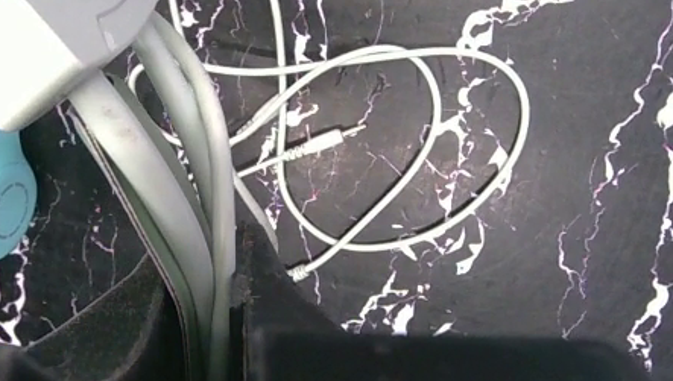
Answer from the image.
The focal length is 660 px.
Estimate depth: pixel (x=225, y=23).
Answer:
It's 35.6 cm away.
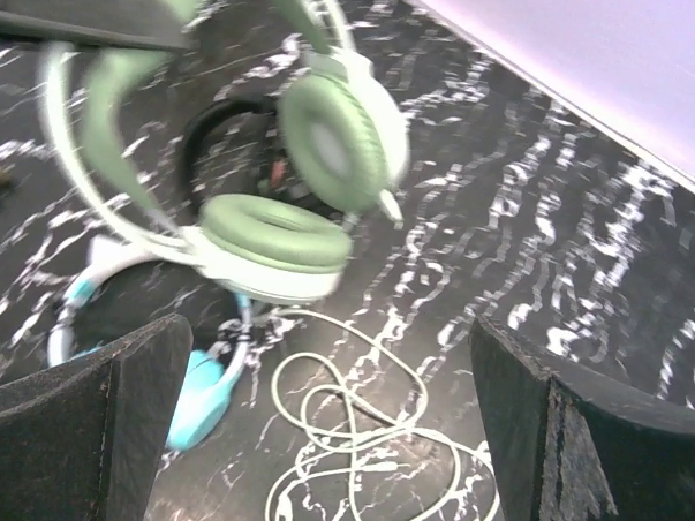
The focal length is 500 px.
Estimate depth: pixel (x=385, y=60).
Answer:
It's 65.2 cm away.
